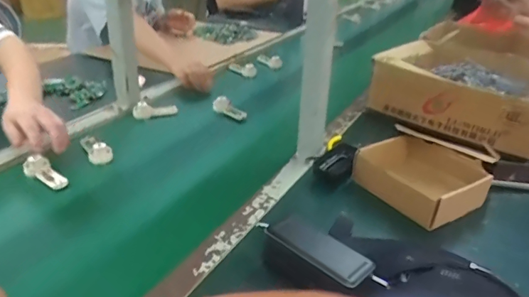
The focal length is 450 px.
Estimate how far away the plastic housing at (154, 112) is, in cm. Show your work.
Edge pixels: (132, 111), (177, 108)
True size ≈ 9.9 cm
Size in the image = √((177 - 132)² + (111 - 108)²) = 45 px
Distance = focal length × true size / size in the image = 450 × 9.9 / 45 = 99.0 cm
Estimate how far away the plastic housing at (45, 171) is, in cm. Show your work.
Edge pixels: (24, 161), (68, 184)
True size ≈ 8.0 cm
Size in the image = √((68 - 24)² + (184 - 161)²) = 50 px
Distance = focal length × true size / size in the image = 450 × 8.0 / 50 = 72.0 cm
